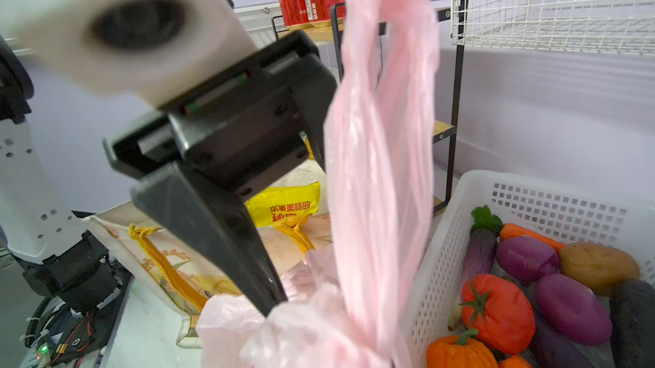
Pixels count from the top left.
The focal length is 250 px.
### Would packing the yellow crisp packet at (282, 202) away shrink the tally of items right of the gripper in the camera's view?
no

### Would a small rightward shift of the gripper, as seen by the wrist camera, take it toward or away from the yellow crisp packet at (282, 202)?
away from

